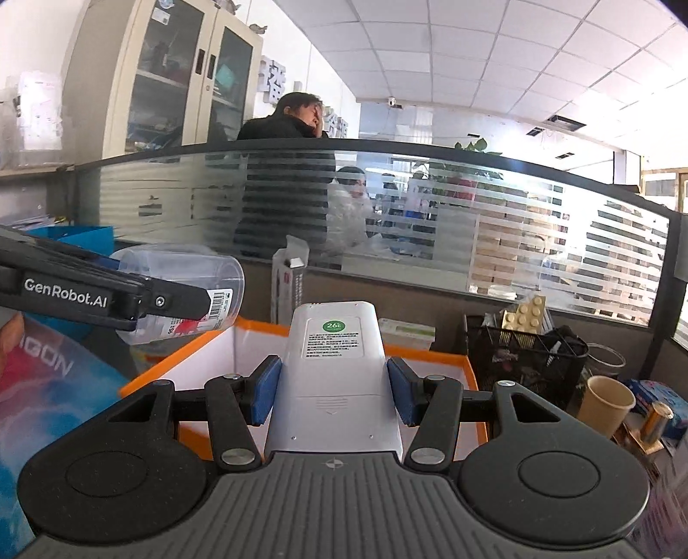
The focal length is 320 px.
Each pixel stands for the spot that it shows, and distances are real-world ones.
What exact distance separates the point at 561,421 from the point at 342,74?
14.308 ft

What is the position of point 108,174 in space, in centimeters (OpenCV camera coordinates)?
(-61.7, -28.2, 65.2)

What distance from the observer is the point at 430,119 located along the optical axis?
4.394 meters

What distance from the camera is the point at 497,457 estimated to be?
52 millimetres

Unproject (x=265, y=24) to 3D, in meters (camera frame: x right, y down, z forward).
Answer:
(-0.569, -1.949, 1.837)

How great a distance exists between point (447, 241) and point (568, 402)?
0.312 m

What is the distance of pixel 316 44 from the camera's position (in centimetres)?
269.3

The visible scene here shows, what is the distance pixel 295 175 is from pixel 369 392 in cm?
46.5

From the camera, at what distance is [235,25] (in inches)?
40.73

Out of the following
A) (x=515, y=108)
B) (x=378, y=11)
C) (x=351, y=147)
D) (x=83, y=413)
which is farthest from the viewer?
(x=515, y=108)

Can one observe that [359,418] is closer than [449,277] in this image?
Yes

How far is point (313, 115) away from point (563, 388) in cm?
122.6

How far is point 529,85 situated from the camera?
2743mm

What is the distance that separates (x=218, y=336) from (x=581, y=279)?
53.9 centimetres

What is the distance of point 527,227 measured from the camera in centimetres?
43.1

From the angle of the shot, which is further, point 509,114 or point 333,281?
point 509,114

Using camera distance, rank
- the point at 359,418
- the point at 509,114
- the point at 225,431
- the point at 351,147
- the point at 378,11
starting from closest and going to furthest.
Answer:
the point at 225,431, the point at 359,418, the point at 351,147, the point at 378,11, the point at 509,114

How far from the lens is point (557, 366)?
0.354m

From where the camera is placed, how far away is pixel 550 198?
16.13 inches

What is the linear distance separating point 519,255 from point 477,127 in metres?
4.823

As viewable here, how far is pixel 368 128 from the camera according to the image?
464.6cm

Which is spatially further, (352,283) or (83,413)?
(352,283)

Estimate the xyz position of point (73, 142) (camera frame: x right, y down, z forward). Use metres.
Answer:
(-0.845, -0.441, 0.675)
